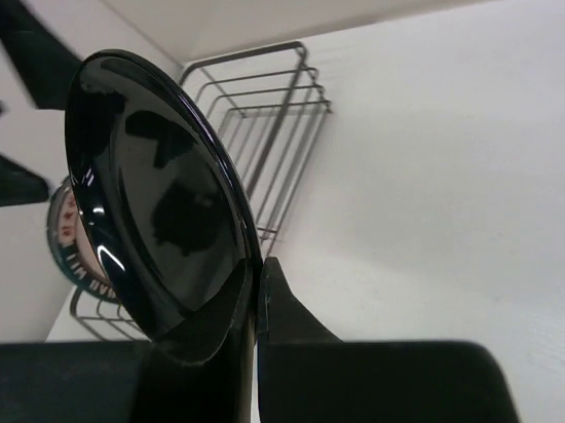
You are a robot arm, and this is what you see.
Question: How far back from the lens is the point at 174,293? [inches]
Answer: 7.0 inches

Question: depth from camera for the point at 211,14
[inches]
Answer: 28.4 inches

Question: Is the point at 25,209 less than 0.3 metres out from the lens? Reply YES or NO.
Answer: NO

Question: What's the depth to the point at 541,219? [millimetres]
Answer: 350 millimetres

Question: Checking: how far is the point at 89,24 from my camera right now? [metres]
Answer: 0.792 metres

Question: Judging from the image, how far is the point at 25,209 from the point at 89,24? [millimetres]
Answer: 385 millimetres

